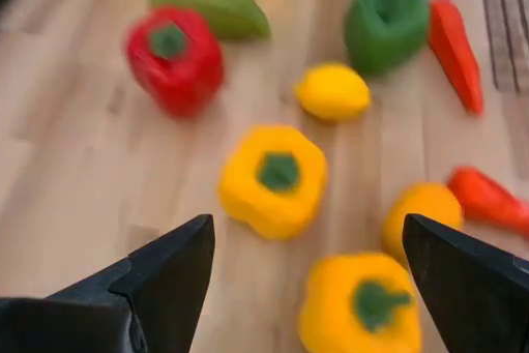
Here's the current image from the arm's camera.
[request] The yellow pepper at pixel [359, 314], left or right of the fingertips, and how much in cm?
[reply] It comes to 4 centimetres to the right.
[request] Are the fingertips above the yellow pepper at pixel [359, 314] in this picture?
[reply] Yes.
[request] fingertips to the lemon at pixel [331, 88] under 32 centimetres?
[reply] Yes
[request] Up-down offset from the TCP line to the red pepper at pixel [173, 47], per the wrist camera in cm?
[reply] 6 centimetres up in the wrist view.
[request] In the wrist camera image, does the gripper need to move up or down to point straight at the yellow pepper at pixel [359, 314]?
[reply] Direction: down.
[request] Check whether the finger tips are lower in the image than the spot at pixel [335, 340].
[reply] No.
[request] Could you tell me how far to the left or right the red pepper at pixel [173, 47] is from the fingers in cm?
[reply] It comes to 9 centimetres to the left.
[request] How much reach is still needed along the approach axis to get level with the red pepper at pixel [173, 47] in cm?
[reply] 17 centimetres or so.
